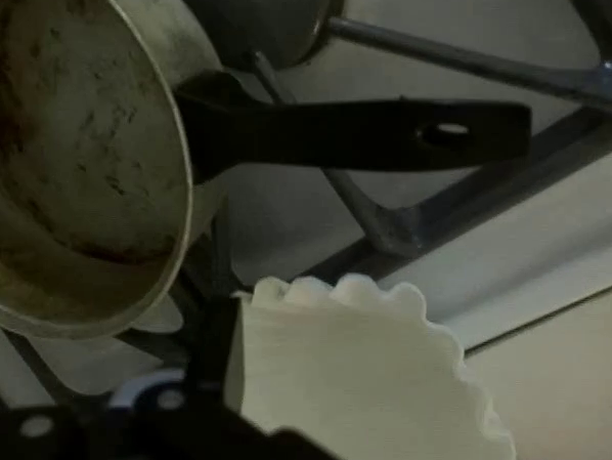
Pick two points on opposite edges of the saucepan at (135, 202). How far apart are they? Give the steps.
Physical size ~ 13.0 cm
Edges: (85, 337), (201, 28)
Size in pixels = sqrt((201 - 85)**2 + (337 - 28)**2) = 330 px
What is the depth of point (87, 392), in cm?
44.4
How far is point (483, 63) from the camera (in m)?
0.250
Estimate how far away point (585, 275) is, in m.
0.284
